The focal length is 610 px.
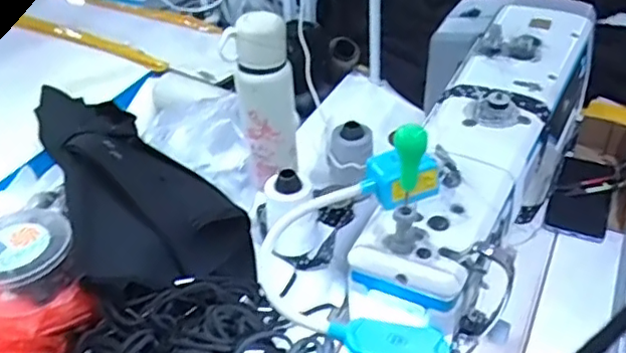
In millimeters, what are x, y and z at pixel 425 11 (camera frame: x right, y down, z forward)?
(194, -285, 1059)

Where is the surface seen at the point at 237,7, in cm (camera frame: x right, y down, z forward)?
(-14.9, -33.4, 121.6)

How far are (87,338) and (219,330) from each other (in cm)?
15.1

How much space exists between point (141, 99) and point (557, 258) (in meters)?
0.71

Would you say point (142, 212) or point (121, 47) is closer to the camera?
point (142, 212)

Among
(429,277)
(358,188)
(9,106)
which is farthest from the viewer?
(9,106)

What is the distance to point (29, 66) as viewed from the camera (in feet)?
3.76

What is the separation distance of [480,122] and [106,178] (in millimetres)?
423

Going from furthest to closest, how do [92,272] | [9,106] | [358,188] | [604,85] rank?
[9,106], [604,85], [92,272], [358,188]

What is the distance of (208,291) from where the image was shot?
672mm

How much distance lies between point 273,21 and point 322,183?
0.769ft

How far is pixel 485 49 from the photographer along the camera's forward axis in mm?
675

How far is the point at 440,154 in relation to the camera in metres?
0.54

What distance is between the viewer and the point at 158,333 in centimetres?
64.0

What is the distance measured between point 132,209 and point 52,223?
0.09 meters

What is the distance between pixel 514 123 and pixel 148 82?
2.313ft

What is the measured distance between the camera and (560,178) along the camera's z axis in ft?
2.65

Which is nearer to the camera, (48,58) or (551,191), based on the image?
(551,191)

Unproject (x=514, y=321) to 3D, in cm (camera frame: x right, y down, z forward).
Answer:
(21.6, 15.5, 65.0)

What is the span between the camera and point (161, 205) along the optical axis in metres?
0.69

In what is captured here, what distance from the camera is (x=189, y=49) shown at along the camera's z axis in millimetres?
1180

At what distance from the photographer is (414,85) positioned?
1014mm

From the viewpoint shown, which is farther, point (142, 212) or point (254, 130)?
point (254, 130)
